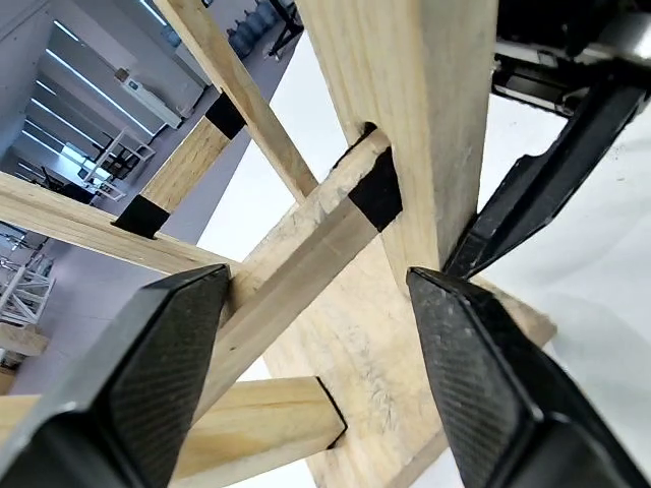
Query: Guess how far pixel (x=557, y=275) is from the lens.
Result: 166 millimeters
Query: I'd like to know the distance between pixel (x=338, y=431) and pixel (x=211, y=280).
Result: 144 millimeters
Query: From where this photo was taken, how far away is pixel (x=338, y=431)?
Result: 184 millimeters
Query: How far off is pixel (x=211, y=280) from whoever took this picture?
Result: 85 millimeters
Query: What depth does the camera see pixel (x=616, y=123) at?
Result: 92 millimeters
